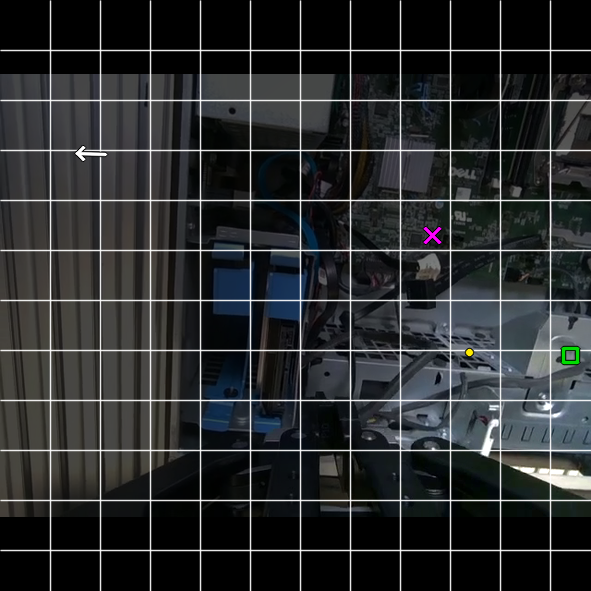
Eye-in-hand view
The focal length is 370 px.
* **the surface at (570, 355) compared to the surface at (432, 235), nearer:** The surface at (570, 355)
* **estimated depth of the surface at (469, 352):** 12.9 inches
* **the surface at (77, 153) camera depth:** 12.6 inches
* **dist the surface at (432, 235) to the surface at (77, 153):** 12.9 inches
